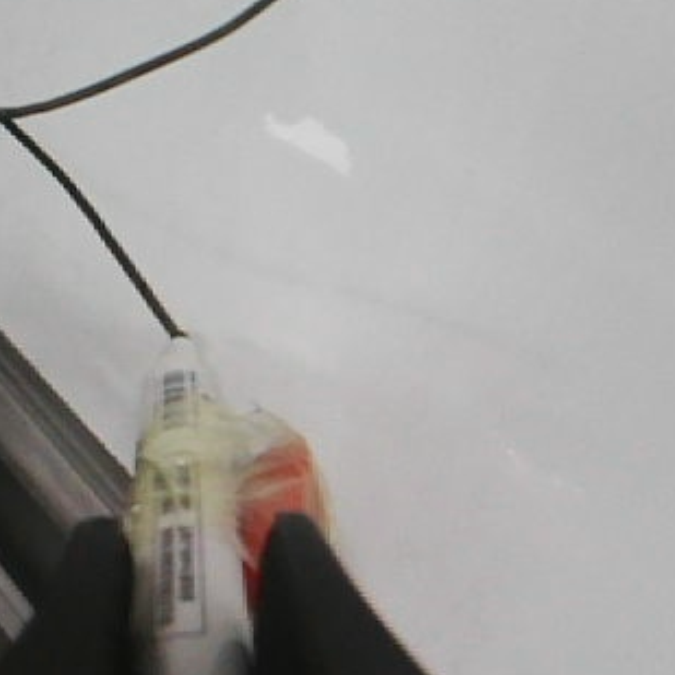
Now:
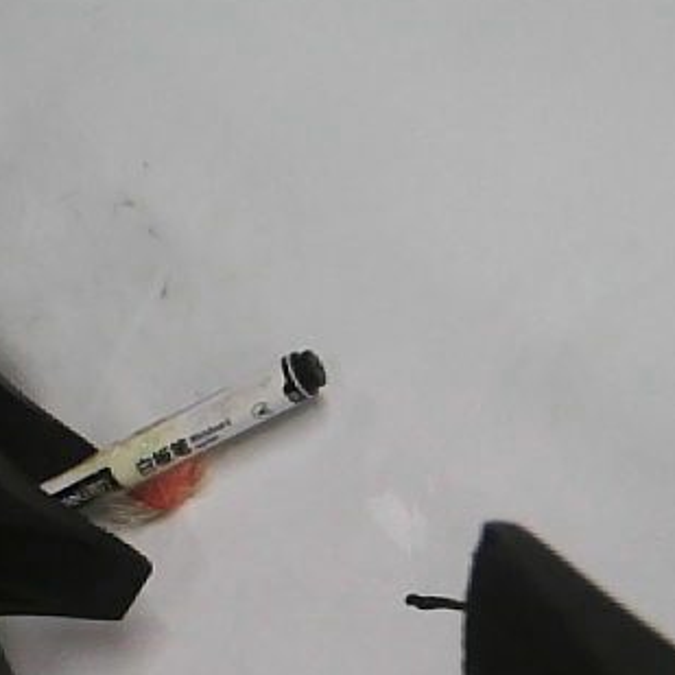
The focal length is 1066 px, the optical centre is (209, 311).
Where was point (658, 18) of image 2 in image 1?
out of view
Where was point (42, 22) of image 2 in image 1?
out of view
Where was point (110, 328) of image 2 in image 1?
out of view
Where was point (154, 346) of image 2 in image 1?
out of view
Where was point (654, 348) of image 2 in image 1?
out of view
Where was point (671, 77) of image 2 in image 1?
out of view
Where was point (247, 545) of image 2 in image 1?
out of view
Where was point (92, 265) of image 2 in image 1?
out of view
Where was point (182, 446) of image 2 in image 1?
out of view
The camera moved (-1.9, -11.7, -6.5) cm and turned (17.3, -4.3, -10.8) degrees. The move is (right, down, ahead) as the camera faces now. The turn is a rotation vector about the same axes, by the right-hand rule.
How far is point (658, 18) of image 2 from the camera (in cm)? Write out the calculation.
Match in image 1: out of view, so can't triangulate
Estimated depth ≈ 33.0 cm
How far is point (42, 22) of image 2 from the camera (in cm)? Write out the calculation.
Match in image 1: out of view, so can't triangulate
Estimated depth ≈ 52.7 cm
